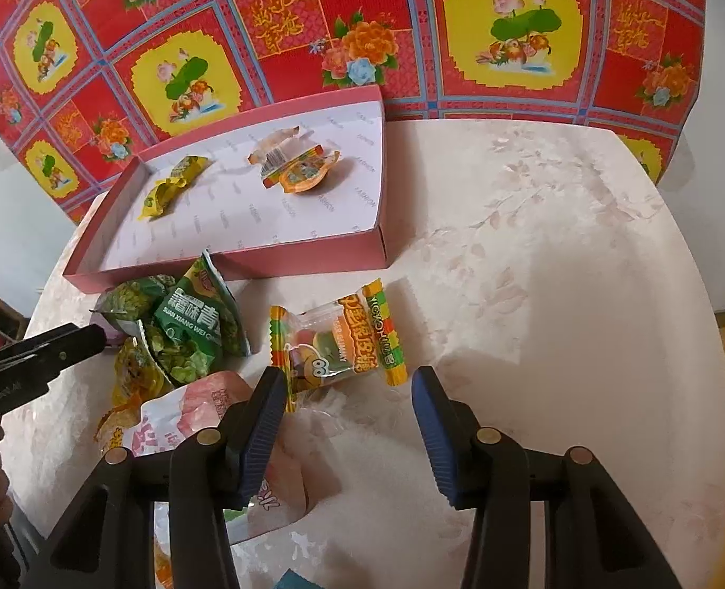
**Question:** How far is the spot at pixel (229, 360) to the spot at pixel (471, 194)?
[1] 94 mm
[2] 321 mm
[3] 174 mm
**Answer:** [3] 174 mm

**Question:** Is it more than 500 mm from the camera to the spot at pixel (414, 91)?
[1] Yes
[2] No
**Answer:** [2] No

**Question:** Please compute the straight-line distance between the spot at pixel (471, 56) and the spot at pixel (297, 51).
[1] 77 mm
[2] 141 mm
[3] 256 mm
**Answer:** [2] 141 mm

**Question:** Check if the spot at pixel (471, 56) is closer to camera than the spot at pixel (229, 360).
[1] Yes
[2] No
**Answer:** [2] No

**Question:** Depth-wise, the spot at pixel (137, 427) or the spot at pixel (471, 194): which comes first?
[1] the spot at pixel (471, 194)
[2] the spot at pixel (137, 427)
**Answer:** [2] the spot at pixel (137, 427)

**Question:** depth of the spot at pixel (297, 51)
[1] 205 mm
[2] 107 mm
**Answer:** [1] 205 mm

